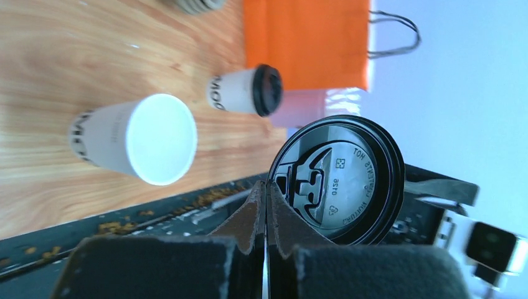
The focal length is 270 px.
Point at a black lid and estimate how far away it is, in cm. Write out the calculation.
Pixel: (266, 79)
Edge pixels: (267, 65), (267, 115)
Apparent size = 115 - 65 = 50 px
Real size: about 8.2 cm
Depth = focal length * real size / apparent size = 270 * 8.2 / 50 = 44.3 cm
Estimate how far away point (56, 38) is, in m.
0.266
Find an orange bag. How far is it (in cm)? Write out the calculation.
Pixel: (307, 34)
Edge pixels: (245, 44), (367, 44)
Apparent size = 367 - 245 = 122 px
Real size: about 25.9 cm
Depth = focal length * real size / apparent size = 270 * 25.9 / 122 = 57.3 cm
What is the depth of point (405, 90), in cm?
79.7
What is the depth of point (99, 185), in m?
0.317
